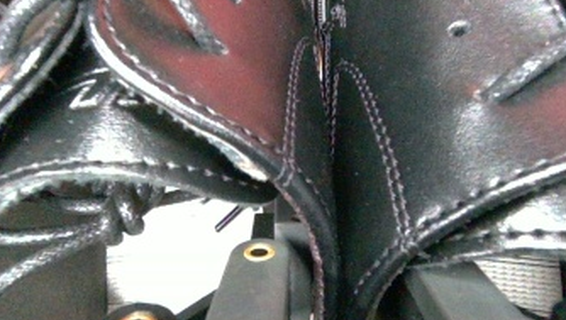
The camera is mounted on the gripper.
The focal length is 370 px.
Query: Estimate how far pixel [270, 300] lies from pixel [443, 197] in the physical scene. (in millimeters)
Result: 34
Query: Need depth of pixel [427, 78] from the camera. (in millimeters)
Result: 76
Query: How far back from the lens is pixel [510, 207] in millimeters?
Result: 59
